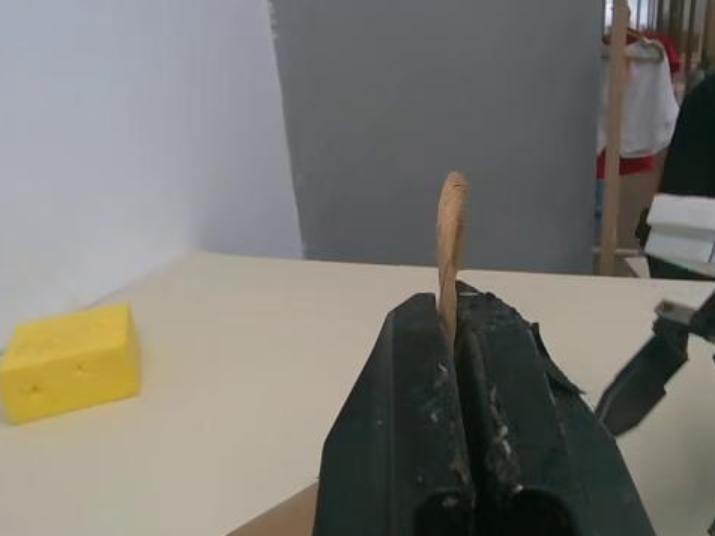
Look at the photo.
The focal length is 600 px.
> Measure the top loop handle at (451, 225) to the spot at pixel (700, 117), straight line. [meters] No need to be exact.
roughly 0.99 meters
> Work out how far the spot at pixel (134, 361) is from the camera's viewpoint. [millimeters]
roughly 524 millimeters
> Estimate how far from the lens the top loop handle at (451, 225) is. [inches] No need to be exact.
roughly 3 inches
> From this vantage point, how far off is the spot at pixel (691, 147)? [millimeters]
roughly 891 millimeters
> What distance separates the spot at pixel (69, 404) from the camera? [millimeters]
roughly 504 millimeters
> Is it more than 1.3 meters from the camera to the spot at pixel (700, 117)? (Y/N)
N
